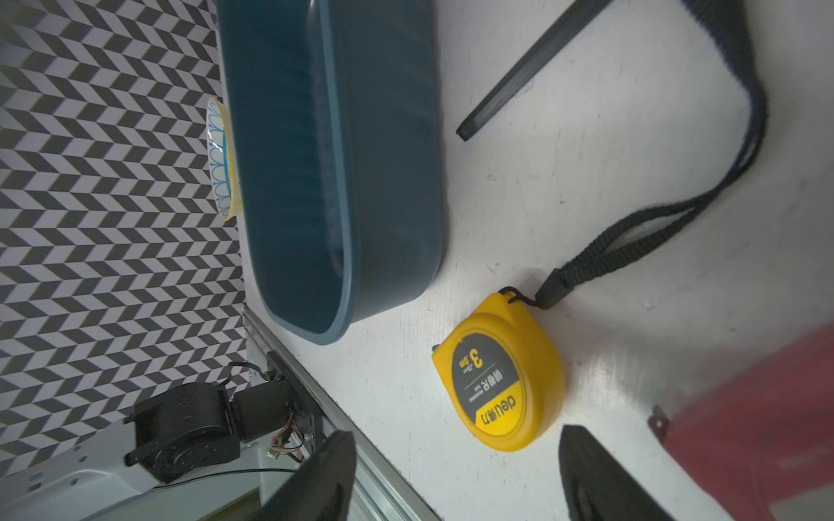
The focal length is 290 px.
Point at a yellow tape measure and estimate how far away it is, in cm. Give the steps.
Pixel: (496, 361)
Edges: (456, 408), (549, 340)
Size in the image = √((549 - 456)² + (408 - 340)²) = 115 px
Real size ≈ 5.0 cm
Depth = focal length × real size / size in the image = 290 × 5.0 / 115 = 12.6 cm
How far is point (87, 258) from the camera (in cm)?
45.8
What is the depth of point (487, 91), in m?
0.13
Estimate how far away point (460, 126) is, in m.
0.14
